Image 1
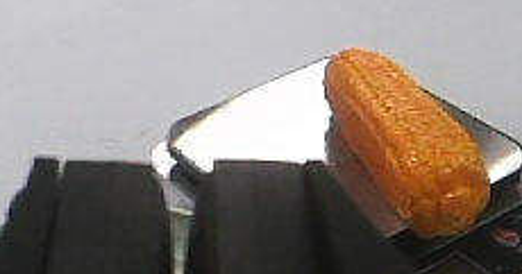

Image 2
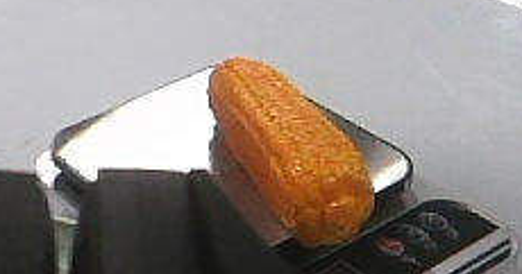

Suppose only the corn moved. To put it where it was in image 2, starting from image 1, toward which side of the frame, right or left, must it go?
left
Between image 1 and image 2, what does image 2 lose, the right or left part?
left
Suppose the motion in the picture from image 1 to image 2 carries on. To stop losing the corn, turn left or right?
left
